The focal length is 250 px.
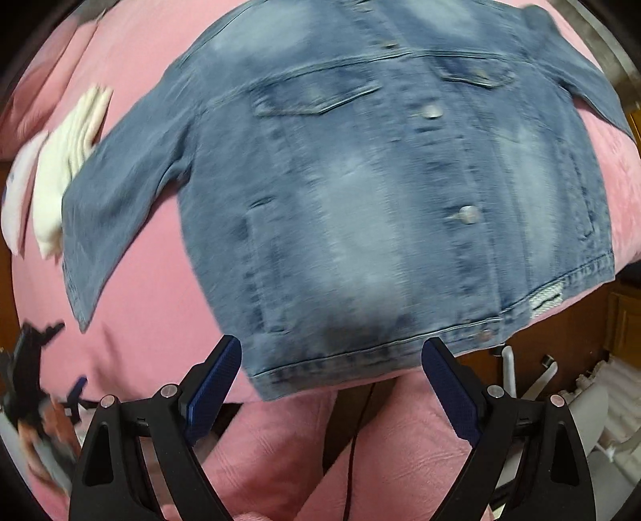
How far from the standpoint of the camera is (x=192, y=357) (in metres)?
0.297

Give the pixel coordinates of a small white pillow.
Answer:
(16, 196)

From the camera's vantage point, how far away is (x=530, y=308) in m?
0.234

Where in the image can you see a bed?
[152,321]

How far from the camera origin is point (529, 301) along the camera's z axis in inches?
9.14

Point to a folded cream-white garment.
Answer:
(67, 160)

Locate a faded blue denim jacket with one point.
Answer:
(361, 192)
